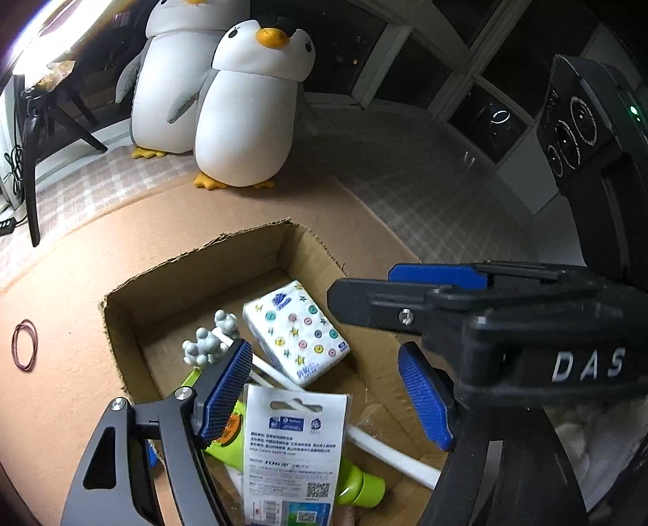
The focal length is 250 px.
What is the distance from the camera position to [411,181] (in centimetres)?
46.9

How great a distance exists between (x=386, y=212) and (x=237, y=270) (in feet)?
0.833

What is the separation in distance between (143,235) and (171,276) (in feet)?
0.358

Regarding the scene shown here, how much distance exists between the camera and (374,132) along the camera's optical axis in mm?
551

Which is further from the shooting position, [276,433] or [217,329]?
[217,329]

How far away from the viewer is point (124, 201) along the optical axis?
21.9 cm

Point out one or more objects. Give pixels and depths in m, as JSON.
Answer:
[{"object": "white carded package", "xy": [293, 452], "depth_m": 0.114}, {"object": "lime-green tube", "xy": [359, 483], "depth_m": 0.122}]

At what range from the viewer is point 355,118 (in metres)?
0.567

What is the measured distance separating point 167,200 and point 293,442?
0.276m

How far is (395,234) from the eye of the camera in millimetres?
339

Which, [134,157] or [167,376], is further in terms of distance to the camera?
[134,157]

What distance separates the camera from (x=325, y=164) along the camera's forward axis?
1.249 ft

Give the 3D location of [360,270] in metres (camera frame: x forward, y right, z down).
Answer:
(0.285, 0.040, -0.007)

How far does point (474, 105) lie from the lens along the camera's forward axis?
36.32 inches

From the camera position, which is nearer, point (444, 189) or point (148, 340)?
point (148, 340)

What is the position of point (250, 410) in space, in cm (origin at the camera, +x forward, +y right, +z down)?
(11.9, -4.1, 7.3)

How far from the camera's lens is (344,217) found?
0.323 metres

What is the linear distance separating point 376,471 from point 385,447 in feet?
0.251
